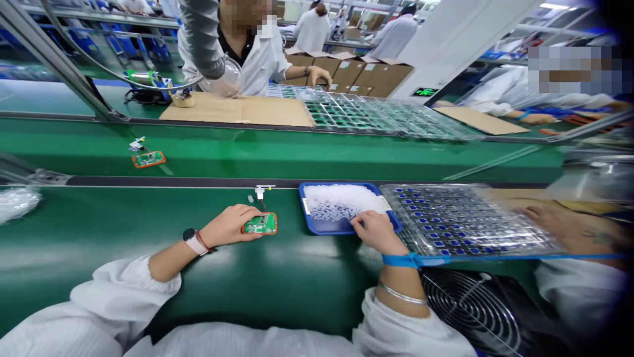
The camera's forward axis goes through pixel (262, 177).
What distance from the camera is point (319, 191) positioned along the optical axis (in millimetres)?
410

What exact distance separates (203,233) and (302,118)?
26.50 inches

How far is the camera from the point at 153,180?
49.1cm

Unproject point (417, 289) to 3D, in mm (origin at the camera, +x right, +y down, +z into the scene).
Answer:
(238, 229, 237)

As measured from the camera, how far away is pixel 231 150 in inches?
34.25

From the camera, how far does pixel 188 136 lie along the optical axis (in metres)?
0.74

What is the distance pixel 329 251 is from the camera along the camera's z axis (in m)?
0.34

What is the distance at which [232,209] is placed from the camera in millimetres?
328

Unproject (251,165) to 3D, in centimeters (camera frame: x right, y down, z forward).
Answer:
(-7.3, -10.6, 95.4)

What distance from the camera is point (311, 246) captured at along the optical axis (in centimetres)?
34.3

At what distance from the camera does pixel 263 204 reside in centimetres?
38.0

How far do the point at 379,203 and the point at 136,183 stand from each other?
0.71m

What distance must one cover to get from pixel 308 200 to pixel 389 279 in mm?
223

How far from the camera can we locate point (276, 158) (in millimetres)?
900

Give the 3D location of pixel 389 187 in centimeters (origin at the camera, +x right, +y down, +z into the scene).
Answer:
(34.3, 3.3, 41.7)

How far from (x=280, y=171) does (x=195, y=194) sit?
652 mm

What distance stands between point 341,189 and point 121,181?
658 mm

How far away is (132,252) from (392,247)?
719 mm
